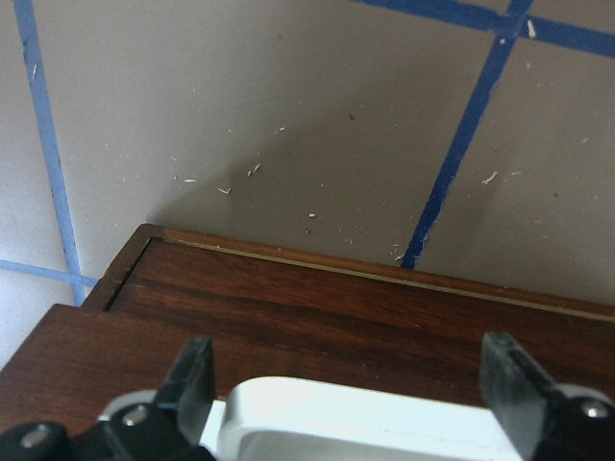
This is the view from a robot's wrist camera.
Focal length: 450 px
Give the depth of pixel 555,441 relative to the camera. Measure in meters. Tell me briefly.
Roughly 0.078 meters from the viewpoint.
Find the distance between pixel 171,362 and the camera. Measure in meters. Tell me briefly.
Its depth is about 0.222 meters.
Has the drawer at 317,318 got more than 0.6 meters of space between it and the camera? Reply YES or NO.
NO
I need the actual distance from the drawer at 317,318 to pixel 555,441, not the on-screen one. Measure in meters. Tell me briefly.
Roughly 0.194 meters in a straight line.
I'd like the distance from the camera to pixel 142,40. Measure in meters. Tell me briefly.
Approximately 0.232 meters.
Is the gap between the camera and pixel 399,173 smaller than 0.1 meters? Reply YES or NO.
NO
